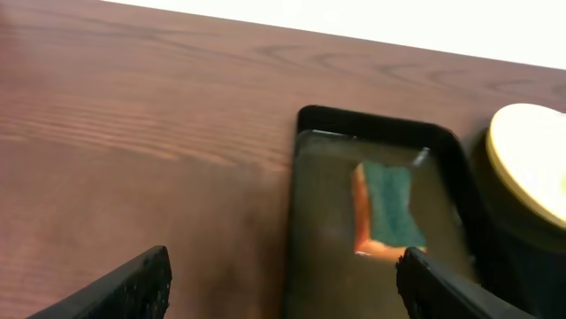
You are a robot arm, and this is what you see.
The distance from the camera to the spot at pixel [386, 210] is 25.8 cm.
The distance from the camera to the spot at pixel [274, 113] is 37.1 cm.
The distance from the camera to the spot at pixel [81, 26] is 45.2 cm.
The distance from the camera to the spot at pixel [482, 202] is 27.2 cm.
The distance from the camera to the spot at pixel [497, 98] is 46.9 cm.
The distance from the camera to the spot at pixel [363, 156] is 33.6 cm.
